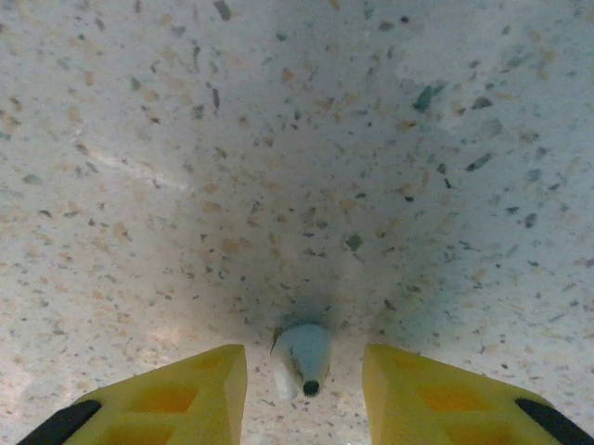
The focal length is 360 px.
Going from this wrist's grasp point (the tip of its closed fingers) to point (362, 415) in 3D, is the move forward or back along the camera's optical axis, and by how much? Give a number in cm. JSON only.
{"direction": "forward", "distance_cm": 2.3}

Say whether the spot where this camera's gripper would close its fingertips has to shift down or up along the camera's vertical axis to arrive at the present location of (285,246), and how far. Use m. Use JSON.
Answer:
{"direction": "up", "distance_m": 0.030}

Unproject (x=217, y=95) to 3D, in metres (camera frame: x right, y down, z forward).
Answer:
(-0.014, -0.022, 0.062)

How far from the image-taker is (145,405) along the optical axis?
68mm

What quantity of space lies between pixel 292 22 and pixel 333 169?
2.5cm

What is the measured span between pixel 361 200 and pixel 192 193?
3.4 centimetres

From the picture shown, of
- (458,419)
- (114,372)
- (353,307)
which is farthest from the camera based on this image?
(114,372)

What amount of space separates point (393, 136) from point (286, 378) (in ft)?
0.21

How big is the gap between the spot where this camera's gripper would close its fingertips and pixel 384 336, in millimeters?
22

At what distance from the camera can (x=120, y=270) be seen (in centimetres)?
8.7

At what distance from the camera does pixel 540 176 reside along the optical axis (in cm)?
6.6

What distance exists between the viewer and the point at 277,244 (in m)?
0.08

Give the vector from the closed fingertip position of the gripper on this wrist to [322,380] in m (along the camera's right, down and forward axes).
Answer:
(0.004, 0.000, -0.012)

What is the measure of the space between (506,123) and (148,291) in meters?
0.09

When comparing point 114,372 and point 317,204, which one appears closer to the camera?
point 317,204

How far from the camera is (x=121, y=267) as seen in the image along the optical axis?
86 millimetres

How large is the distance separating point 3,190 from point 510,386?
10.8 centimetres

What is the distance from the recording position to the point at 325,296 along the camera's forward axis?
0.285 feet

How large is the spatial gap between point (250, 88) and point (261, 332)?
0.06 m

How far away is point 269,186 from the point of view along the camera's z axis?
2.80 inches

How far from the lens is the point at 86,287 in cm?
9.1

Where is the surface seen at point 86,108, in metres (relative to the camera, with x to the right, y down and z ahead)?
(-0.038, -0.021, 0.064)

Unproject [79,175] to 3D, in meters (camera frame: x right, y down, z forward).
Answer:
(-0.044, -0.010, 0.072)

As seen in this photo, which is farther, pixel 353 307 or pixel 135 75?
pixel 353 307

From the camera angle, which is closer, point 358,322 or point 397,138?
point 397,138

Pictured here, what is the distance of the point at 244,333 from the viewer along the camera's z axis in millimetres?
97

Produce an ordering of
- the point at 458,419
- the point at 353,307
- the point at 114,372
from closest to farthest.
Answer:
the point at 458,419 < the point at 353,307 < the point at 114,372
